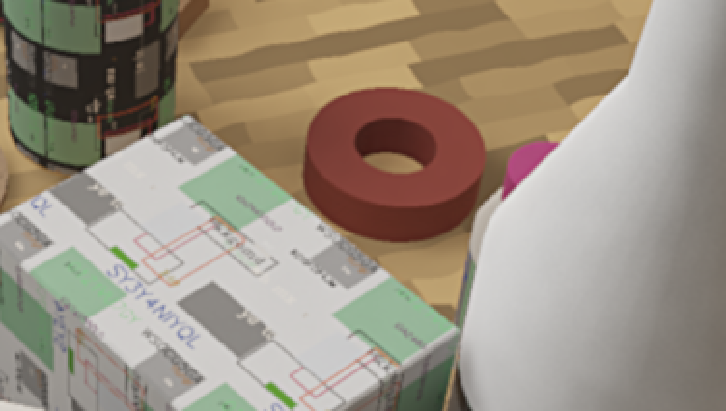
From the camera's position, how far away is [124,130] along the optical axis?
67.2 centimetres

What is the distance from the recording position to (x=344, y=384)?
40.4 cm

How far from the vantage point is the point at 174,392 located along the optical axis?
0.396 meters

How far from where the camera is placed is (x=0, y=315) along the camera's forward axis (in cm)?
44.3

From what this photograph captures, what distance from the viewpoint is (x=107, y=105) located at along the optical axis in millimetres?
660

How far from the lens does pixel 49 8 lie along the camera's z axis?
630mm
